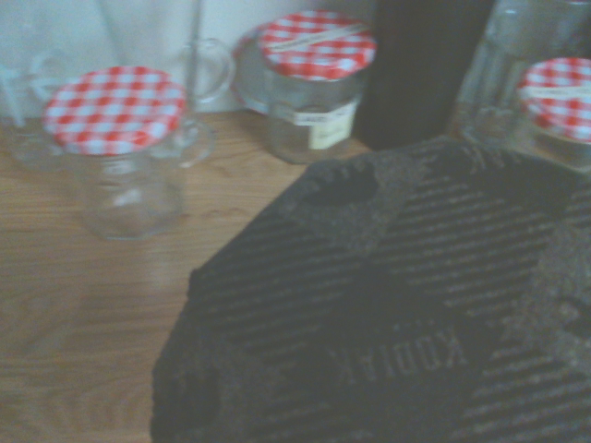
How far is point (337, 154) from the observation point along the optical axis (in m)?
0.444

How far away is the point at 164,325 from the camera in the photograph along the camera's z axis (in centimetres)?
33.6
